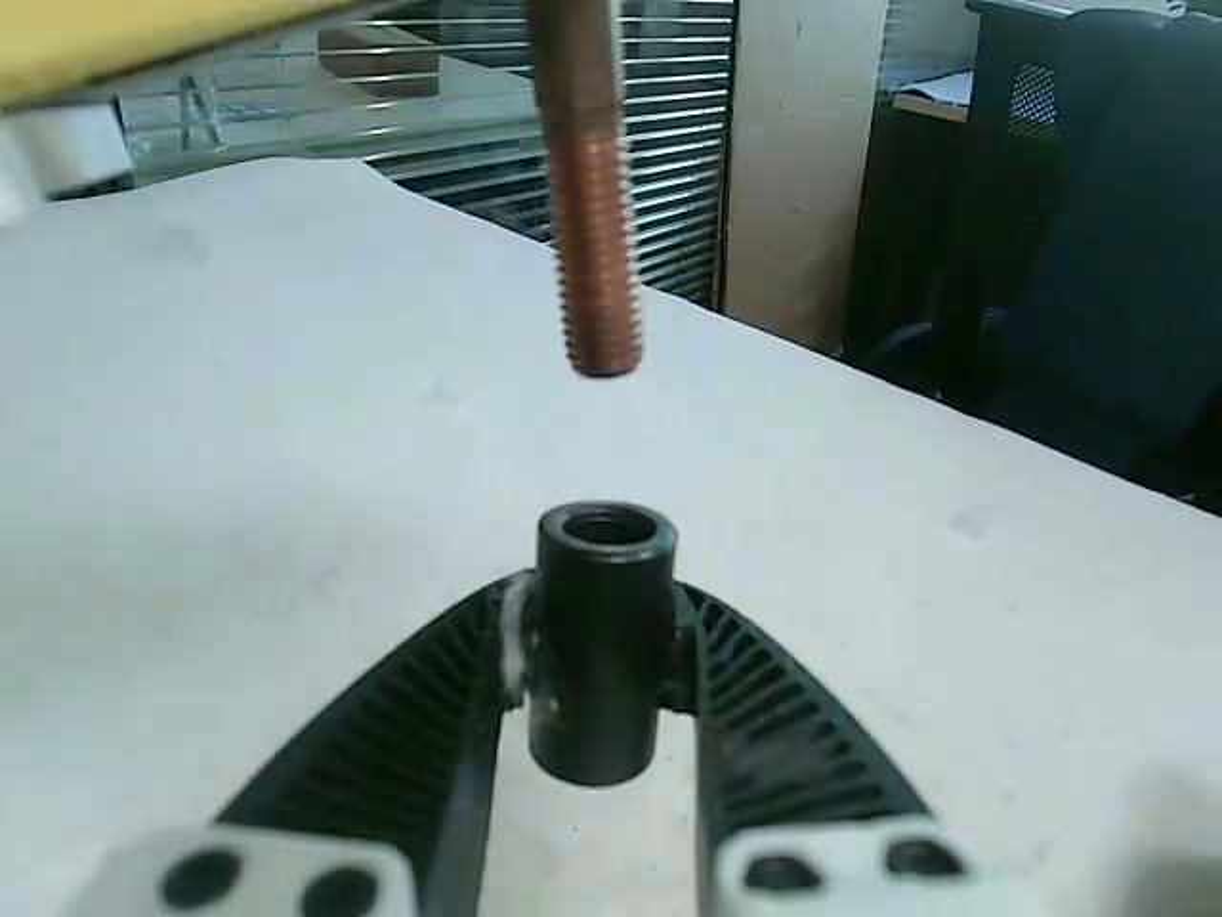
The maximum extent of the black sleeve is roughly 4.3 cm.
The black sleeve is approximately 2.3 cm in width.
The estimated depth of the black sleeve from the camera is 12.2 cm.
